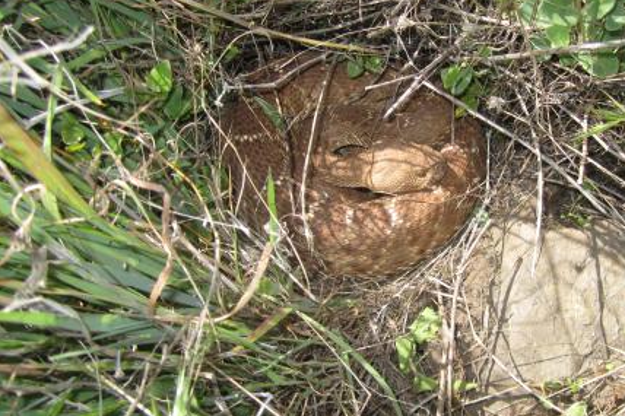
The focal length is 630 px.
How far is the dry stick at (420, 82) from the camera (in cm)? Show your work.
Opposite edges: (449, 48), (384, 119)
Physical size ≈ 8.8 cm
Size in the image = √((449 - 384)² + (119 - 48)²) = 96 px
Depth = focal length · physical size / size in the image = 630 · 8.8 / 96 = 57.8 cm
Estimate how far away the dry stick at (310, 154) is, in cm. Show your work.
Opposite edges: (333, 59), (308, 247)
Physical size ≈ 18.0 cm
Size in the image = √((333 - 308)² + (247 - 59)²) = 190 px
Depth = focal length · physical size / size in the image = 630 · 18.0 / 190 = 59.7 cm
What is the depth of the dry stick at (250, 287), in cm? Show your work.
Opposite edges: (274, 242), (217, 323)
Physical size ≈ 7.0 cm
Size in the image = √((274 - 217)² + (323 - 242)²) = 99 px
Depth = focal length · physical size / size in the image = 630 · 7.0 / 99 = 44.5 cm
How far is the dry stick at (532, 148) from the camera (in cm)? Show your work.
Opposite edges: (426, 80), (608, 211)
Physical size ≈ 20.3 cm
Size in the image = √((608 - 426)² + (211 - 80)²) = 224 px
Depth = focal length · physical size / size in the image = 630 · 20.3 / 224 = 57.1 cm
